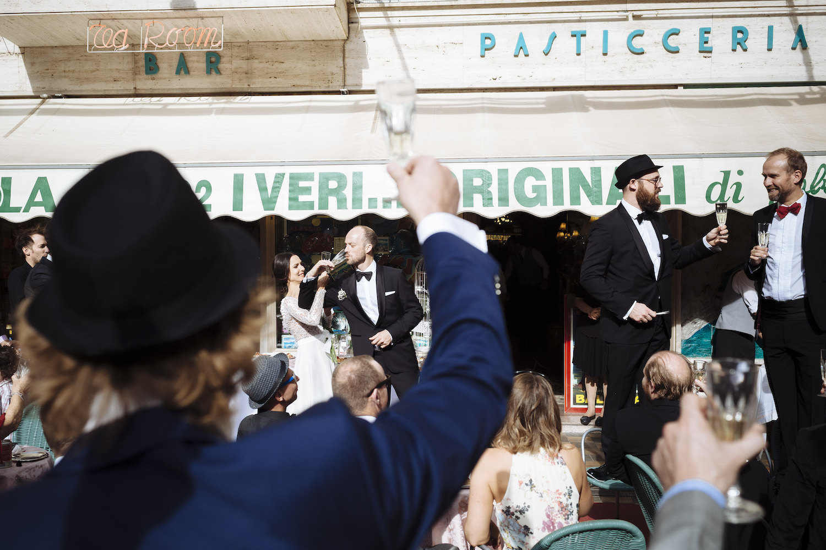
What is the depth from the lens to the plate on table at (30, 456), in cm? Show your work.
Edges: (11, 457), (48, 455)
Real size across the line of sight: about 21.5 cm
Apparent size = sqrt((48 - 11)^2 + (457 - 455)^2) = 37 px
Focal length: about 630 px
Depth = focal length * real size / apparent size = 630 * 21.5 / 37 = 366.1 cm
